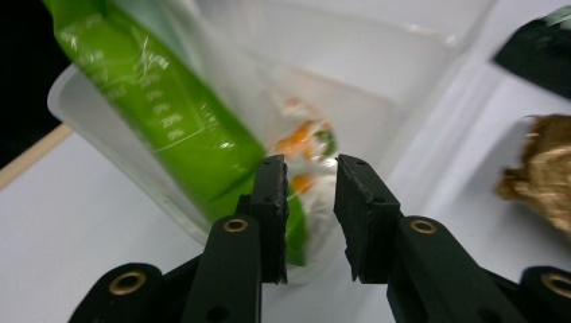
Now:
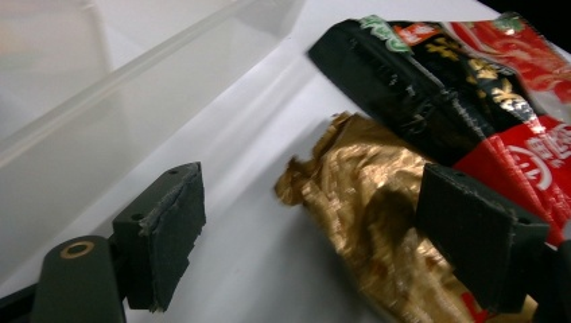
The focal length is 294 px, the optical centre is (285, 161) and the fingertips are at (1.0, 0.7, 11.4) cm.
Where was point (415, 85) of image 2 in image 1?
out of view
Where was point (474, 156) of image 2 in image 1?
out of view
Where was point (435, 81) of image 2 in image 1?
out of view
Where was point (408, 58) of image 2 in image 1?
out of view
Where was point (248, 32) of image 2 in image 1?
[453, 59]
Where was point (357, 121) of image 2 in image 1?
[560, 123]
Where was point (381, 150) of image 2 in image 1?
out of view
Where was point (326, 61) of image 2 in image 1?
[515, 61]
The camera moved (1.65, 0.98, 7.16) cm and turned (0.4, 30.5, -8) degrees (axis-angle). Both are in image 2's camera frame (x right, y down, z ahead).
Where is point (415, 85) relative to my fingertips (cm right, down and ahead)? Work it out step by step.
Same point in image 1: out of view, so can't triangulate
Depth ≈ 14.6 cm
Right of the camera = (x − centre x) × depth ÷ focal length = (415 − 285) × 14.6 ÷ 294 = 6.5 cm
Down from the camera = (y − centre y) × depth ÷ focal length = (85 − 161) × 14.6 ÷ 294 = -3.8 cm
From the fingertips = (right, down, depth) − fingertips = (6.5, -3.8, 14.6) − (1.0, 0.7, 11.4) = (5.5, -4.5, 3.2) cm
Between the fingers? no
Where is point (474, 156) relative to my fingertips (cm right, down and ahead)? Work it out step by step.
Same point in image 1: out of view, so can't triangulate
Depth ≈ 13.3 cm
Right of the camera ≈ 8.7 cm
Down from the camera ≈ -0.2 cm
From the fingertips = (right, down, depth) − fingertips = (8.7, -0.2, 13.3) − (1.0, 0.7, 11.4) = (7.7, -0.9, 1.9) cm
Between the fingers? no
